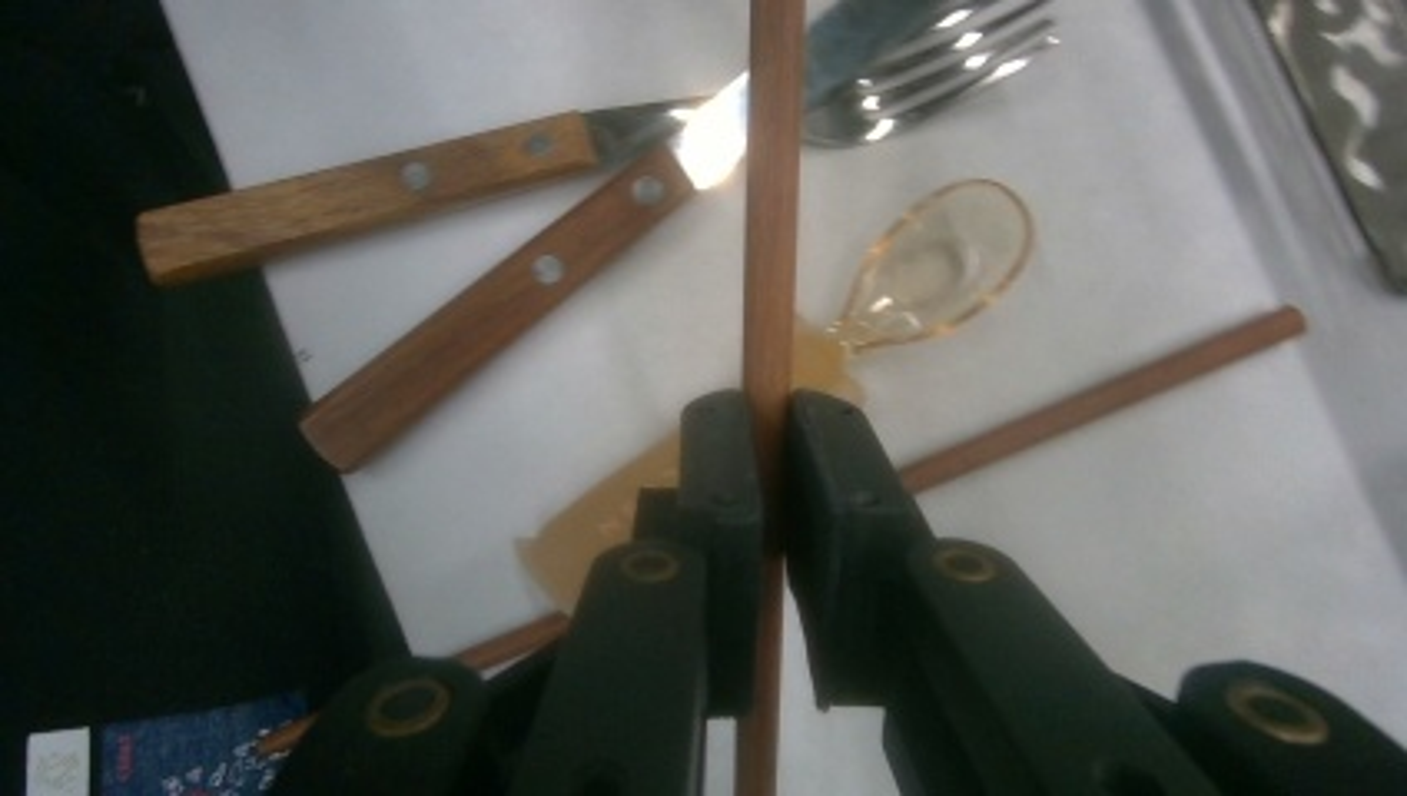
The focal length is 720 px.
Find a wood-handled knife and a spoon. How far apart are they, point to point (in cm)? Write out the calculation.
Wood-handled knife: pixel (214, 237), depth ≈ 15.0 cm
Spoon: pixel (940, 266), depth ≈ 16.9 cm
Gap across the image ≈ 15.8 cm
Depth gap = 16.9 - 15.0 = 1.9 cm
Distance = √(gap across the image² + depth gap²) = √(15.8² + 1.9²) = 15.9 cm
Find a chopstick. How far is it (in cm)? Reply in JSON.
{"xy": [784, 94], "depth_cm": 8.2}
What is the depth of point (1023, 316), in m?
0.17
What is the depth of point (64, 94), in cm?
17.0
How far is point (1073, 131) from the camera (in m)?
0.17
